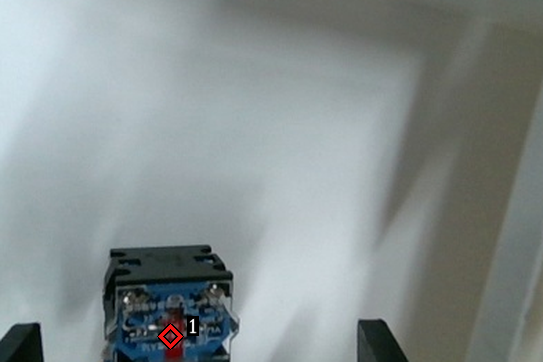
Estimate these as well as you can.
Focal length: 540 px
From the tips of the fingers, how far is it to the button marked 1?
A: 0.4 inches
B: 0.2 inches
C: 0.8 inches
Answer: C
